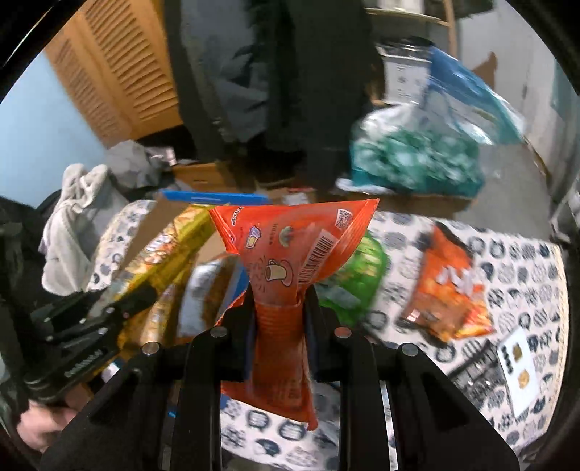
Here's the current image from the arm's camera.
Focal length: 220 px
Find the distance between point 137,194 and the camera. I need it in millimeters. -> It's 780mm away.
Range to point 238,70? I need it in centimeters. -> Depth: 43.3cm.
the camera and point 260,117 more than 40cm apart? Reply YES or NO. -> YES
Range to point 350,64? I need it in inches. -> 12.1in from the camera.
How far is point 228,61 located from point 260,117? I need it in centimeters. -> Looks like 19.0cm.
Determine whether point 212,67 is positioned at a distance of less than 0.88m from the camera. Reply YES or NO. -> YES
